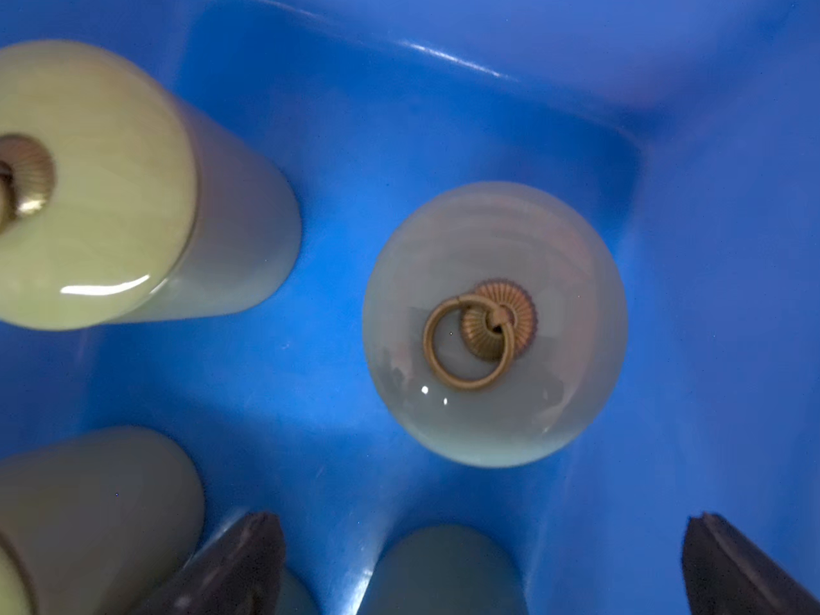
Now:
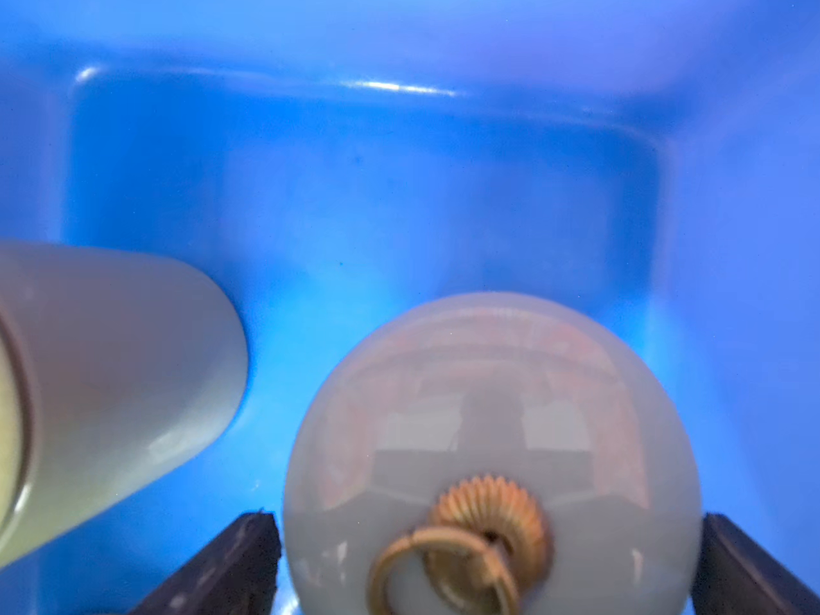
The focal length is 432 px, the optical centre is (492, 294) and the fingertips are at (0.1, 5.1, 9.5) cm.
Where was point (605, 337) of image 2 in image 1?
[587, 226]
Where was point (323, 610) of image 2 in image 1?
[385, 355]
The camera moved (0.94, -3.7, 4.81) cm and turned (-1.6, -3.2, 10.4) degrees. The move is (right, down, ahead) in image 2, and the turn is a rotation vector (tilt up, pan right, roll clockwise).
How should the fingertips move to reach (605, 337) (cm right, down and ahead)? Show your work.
Match in image 1: (587, 226)
Lens distortion: small
With the camera's turn undone = (587, 226) rotated by (1.6, 3.2, -10.4) degrees = (598, 194)
Shift in y = 194 - 337 = -143 px
Pixels from centre = 194 - 294 = -100 px
Depth = (focal length × move down - pixels from centre × move ahead) / shift = (432 × (-3.7) - (-100) × 4.81) / (-143) = (-1598.4 - (-481)) / (-143) = -1117.4 / (-143) = 7.8 cm
Right of the camera = (x - centre x) × depth / focal length = (605 - 492) × 7.8 / 432 = 2.0 cm
Down from the camera = (y - centre y) × depth / focal length = (337 - 294) × 7.8 / 432 = 0.8 cm
From the fingertips = (right, down, depth) - fingertips = (2.0, 0.8, 7.8) - (0.1, 5.1, 9.5) = (1.9, -4.3, -1.7) cm
Between the fingers? no
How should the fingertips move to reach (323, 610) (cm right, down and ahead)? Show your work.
Match in image 1: (385, 355)
Lens distortion: small
With the camera's turn undone = (385, 355) rotated by (1.6, 3.2, -10.4) degrees = (422, 358)
Shift in y = 358 - 610 = -252 px
Pixels from centre = 358 - 294 = 64 px
Depth = (focal length × move down - pixels from centre × move ahead) / shift = (432 × (-3.7) - 64 × 4.81) / (-252) = (-1598.4 - 307.84) / (-252) = -1906.24 / (-252) = 7.6 cm
Right of the camera ≈ -2.9 cm
Down from the camera ≈ 5.2 cm
From the fingertips = (right, down, depth) - fingertips = (-2.9, 5.2, 7.6) - (0.1, 5.1, 9.5) = (-3.0, 0.1, -1.9) cm
Between the fingers? maybe
